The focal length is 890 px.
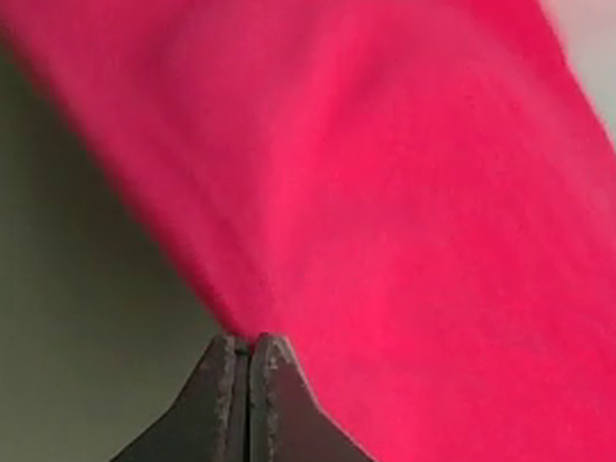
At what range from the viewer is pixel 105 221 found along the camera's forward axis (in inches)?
19.33

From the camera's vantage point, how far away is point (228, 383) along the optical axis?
0.384 feet

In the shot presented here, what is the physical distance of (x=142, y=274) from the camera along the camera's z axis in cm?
50.3

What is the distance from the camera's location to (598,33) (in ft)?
2.51

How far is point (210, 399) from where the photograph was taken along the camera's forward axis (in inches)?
4.33

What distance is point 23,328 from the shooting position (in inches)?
17.49
